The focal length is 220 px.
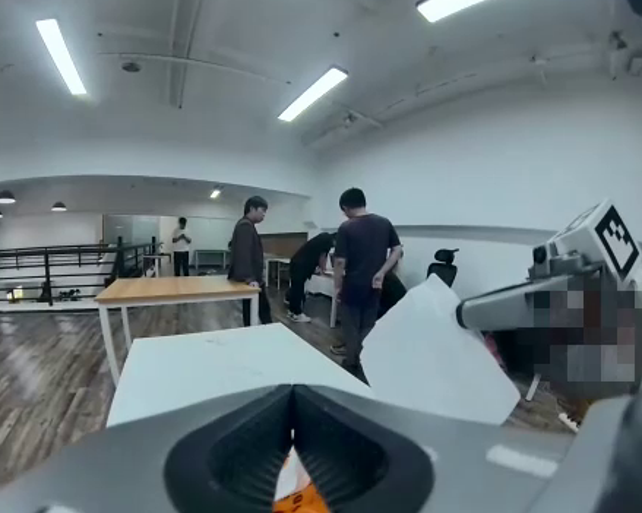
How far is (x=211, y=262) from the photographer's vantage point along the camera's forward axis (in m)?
4.65

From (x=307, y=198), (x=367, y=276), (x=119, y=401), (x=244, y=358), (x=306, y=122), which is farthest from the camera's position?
(x=307, y=198)

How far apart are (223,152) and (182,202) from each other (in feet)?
6.66

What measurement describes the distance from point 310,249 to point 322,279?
1450 millimetres

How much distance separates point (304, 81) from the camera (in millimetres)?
2438

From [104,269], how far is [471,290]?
646.3 cm

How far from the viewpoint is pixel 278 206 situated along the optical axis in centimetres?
518.5

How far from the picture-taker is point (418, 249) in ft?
8.74

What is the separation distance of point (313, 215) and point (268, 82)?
7.685 feet

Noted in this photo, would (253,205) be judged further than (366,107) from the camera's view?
No

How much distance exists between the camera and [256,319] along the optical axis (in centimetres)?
157.0

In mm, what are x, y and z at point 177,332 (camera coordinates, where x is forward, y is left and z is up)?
(1969, 1533, -806)

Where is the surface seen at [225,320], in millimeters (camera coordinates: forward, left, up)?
(2470, 1167, -790)

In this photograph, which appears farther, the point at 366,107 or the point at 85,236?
the point at 85,236

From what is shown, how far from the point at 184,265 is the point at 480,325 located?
4855mm

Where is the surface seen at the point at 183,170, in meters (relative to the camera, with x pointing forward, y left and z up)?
(2.745, 1.940, 1.309)

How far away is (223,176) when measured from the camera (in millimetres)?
3096

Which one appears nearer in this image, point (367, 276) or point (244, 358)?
point (244, 358)

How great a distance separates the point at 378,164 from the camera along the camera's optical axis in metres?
3.08

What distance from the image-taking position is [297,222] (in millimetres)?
4585

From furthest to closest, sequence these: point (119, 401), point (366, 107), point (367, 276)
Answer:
1. point (366, 107)
2. point (367, 276)
3. point (119, 401)

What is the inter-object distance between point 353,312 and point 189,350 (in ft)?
4.35

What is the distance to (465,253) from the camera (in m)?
2.23
